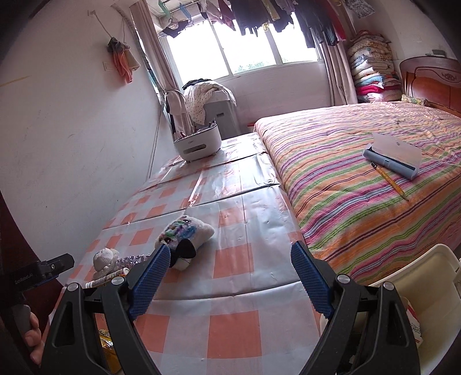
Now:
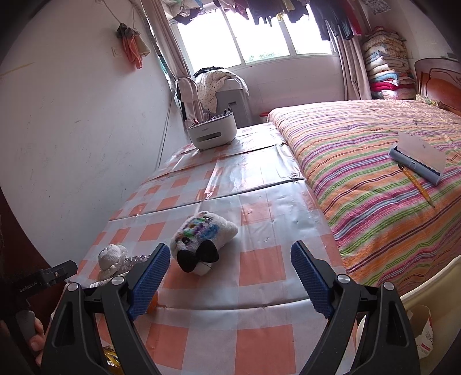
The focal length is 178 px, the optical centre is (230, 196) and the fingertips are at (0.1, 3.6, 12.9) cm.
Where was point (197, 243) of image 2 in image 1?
[177, 241]
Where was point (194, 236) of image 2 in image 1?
[175, 236]
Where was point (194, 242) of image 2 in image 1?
[175, 241]
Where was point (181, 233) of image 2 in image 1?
[164, 234]
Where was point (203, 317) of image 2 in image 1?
[182, 306]
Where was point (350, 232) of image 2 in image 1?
[319, 230]
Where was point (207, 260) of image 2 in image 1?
[185, 256]
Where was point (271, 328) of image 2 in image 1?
[239, 313]
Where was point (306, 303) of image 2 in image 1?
[271, 292]
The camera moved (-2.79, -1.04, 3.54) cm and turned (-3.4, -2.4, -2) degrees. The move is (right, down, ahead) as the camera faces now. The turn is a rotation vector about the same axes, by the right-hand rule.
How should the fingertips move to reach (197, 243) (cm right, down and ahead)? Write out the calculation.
In image 1: (177, 241)
Lens distortion: too large to triangulate
Estimated depth ≈ 21.9 cm
Right of the camera ≈ -4.2 cm
Down from the camera ≈ 6.0 cm
Offset = (right, down, depth) − fingertips = (-4.2, 6.0, 21.9) − (0.1, 3.6, 12.9) = (-4.3, 2.4, 9.0) cm
Is that point where the fingertips would close? no
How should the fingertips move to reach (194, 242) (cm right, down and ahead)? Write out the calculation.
In image 1: (175, 241)
Lens distortion: small
Without the rotation = (175, 241) rotated by (3.4, 2.4, 2) degrees = (182, 228)
Disparity in y = 228 − 242 = -14 px
Pixels from centre = 228 − 196 = 32 px
Depth = (focal length × move down − pixels from centre × move ahead) / disparity = (178 × (-1.04) − 32 × 3.54) / (-14) = (-185.12 − 113.28) / (-14) = -298.4 / (-14) = 21.3 cm
Right of the camera ≈ -4.4 cm
Down from the camera ≈ 5.8 cm
Offset = (right, down, depth) − fingertips = (-4.4, 5.8, 21.3) − (0.1, 3.6, 12.9) = (-4.5, 2.2, 8.4) cm
Is that point where the fingertips would close? no
